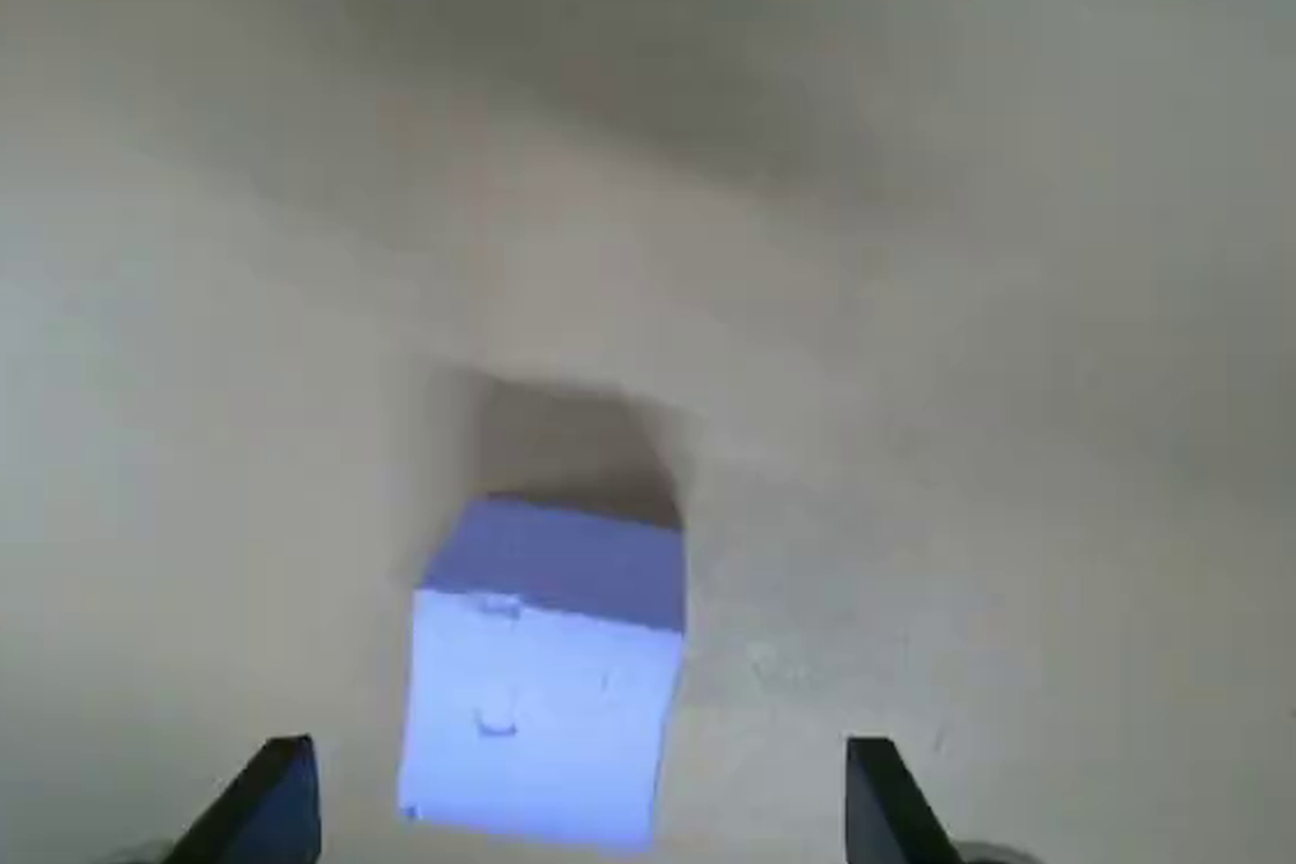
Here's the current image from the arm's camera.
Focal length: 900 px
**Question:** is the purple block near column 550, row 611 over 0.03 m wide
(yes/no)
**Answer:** yes

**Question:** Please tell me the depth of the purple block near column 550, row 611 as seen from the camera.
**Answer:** 18.1 cm

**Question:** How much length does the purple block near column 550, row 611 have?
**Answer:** 8.0 cm

